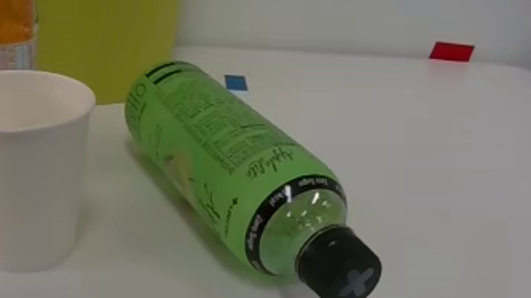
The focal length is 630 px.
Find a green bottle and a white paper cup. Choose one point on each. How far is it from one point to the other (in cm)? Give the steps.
Green bottle: pixel (271, 204), depth ≈ 28.3 cm
White paper cup: pixel (19, 158), depth ≈ 26.6 cm
Gap across the image ≈ 11.1 cm
Depth gap = 28.3 - 26.6 = 1.7 cm
Total distance = √(gap across the image² + depth gap²) = √(11.1² + 1.7²) = 11.2 cm
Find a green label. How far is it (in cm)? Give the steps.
Position in the image: (219, 153)
Edges: (182, 192), (263, 117)
Size in pixels = √((263 - 182)² + (192 - 117)²) = 110 px
Real size ≈ 5.9 cm
Distance from the camera = focal length × real size / size in pixels = 630 × 5.9 / 110 = 33.8 cm
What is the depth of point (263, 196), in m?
0.285
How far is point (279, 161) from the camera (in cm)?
29.3
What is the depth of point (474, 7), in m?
0.634
